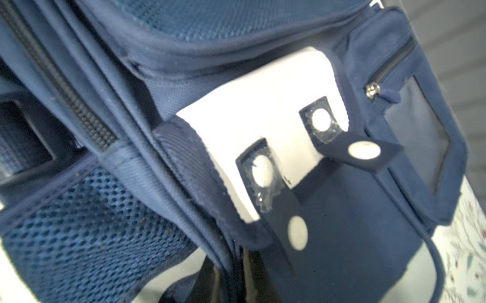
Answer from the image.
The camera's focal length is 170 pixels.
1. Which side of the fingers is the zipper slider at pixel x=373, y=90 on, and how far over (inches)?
5 inches right.
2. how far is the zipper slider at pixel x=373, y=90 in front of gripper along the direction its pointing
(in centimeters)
Approx. 8 centimeters.
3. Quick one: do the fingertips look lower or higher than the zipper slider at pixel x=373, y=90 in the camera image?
Lower.
